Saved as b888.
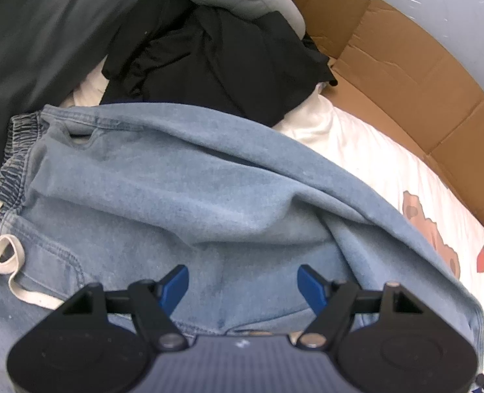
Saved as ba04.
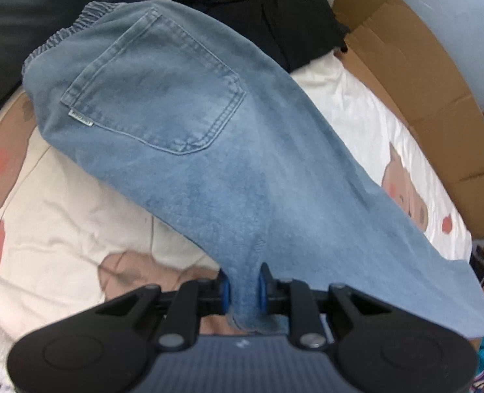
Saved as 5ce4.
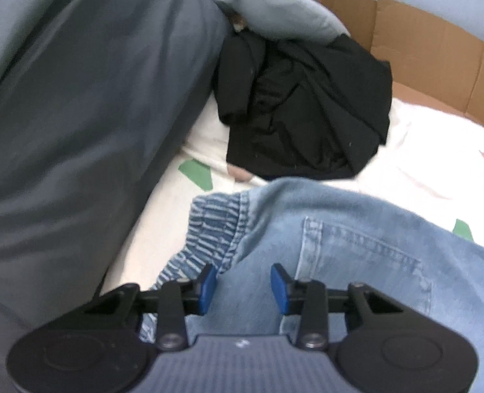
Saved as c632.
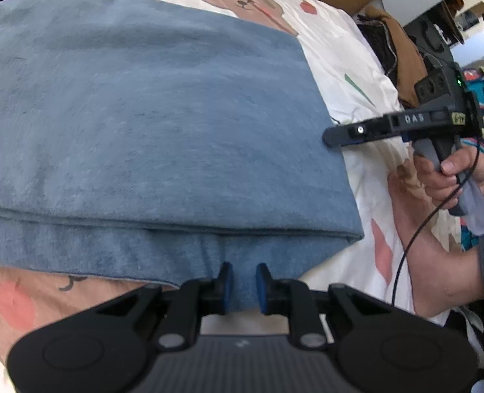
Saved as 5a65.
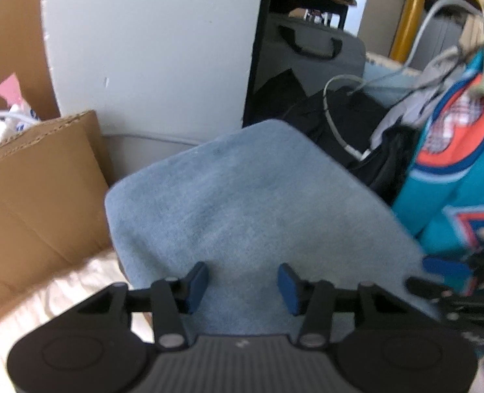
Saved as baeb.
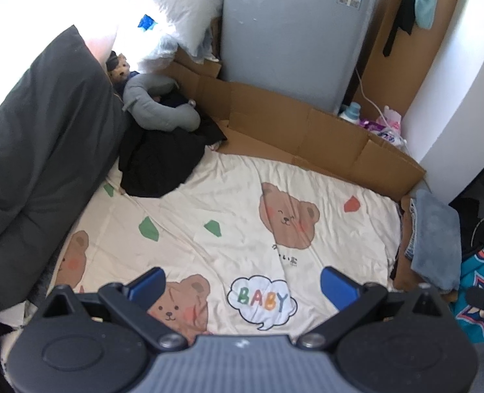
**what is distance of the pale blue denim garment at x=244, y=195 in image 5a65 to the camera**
200mm

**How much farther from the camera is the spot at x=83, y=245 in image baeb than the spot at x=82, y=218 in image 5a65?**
352mm

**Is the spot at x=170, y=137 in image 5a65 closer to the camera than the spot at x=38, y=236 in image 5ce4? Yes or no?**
no

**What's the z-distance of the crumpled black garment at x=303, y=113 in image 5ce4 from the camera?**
277mm

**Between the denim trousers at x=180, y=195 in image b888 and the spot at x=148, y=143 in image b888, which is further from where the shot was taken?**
the spot at x=148, y=143 in image b888

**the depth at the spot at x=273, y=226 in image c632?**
170mm

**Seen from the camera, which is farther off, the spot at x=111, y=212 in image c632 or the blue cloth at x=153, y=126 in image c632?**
the blue cloth at x=153, y=126 in image c632

